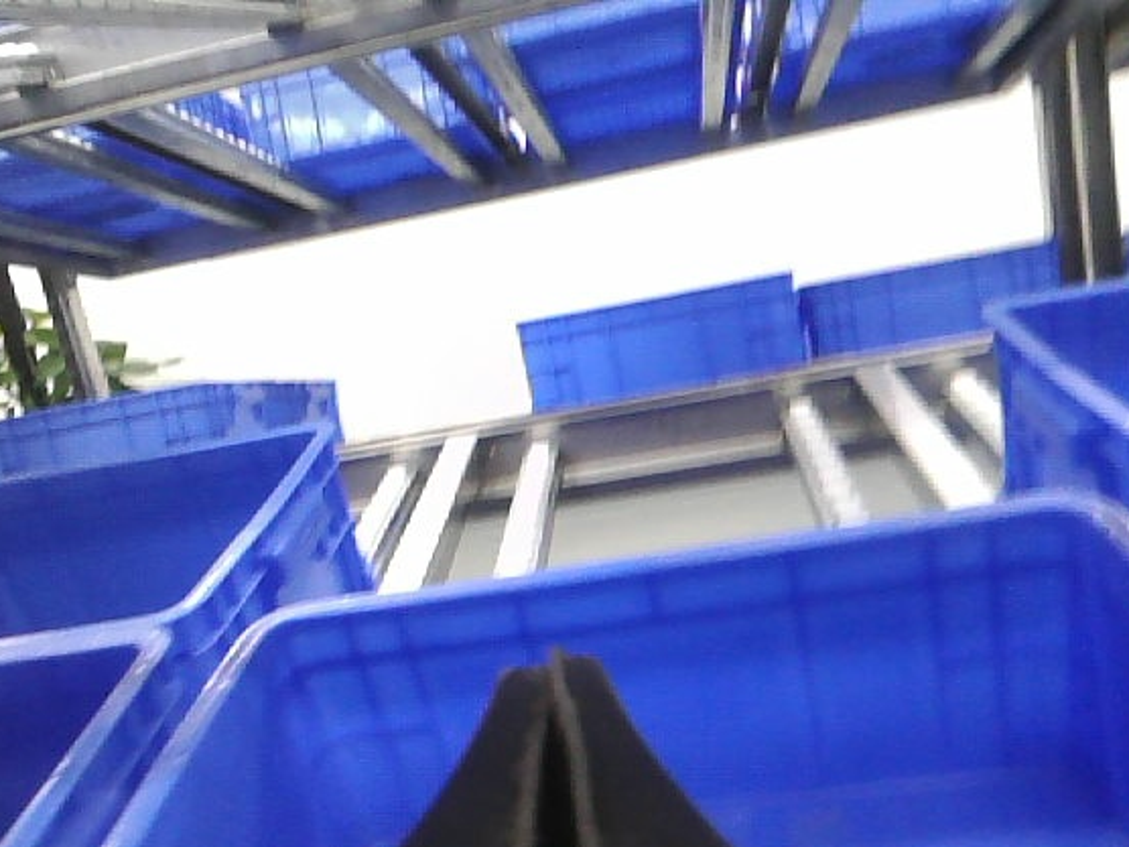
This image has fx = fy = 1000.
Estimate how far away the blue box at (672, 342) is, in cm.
151.8
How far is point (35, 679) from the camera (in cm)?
56.5
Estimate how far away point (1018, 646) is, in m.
0.501
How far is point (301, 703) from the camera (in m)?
0.544
